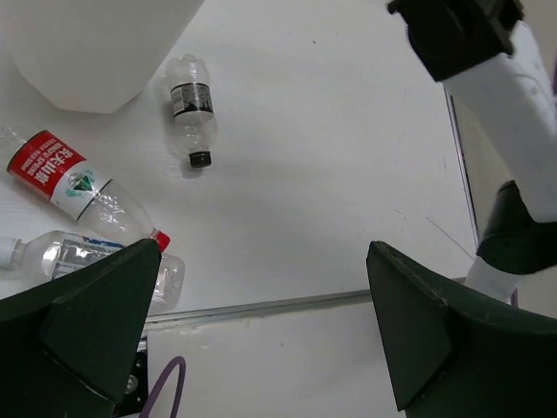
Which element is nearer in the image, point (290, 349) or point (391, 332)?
point (391, 332)

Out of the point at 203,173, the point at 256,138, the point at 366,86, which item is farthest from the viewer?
the point at 366,86

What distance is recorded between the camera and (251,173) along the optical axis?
1.971 feet

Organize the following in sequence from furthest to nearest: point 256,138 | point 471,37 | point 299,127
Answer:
point 299,127
point 256,138
point 471,37

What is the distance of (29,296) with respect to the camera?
0.087 metres

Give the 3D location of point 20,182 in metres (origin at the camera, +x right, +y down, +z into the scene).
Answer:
(-0.307, -0.031, 0.440)

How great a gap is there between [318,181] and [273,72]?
0.210 m

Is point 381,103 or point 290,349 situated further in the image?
point 381,103

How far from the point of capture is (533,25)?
0.837 metres

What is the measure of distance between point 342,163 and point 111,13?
1.618ft

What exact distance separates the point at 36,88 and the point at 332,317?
1.741 feet

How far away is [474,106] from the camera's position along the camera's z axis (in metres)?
0.316

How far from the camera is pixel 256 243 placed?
0.581 metres

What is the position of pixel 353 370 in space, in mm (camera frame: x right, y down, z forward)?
(122, 264, 616)

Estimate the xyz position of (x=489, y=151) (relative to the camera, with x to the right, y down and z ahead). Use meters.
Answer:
(0.517, -0.140, 0.920)

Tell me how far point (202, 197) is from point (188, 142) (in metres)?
0.081

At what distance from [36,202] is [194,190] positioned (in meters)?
0.197

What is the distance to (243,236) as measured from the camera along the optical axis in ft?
1.877

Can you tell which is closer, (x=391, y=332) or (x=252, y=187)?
(x=391, y=332)

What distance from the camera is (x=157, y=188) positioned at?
521 mm

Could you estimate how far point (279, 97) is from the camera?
0.660 metres

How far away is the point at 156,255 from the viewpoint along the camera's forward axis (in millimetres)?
152

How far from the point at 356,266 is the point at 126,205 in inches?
15.80
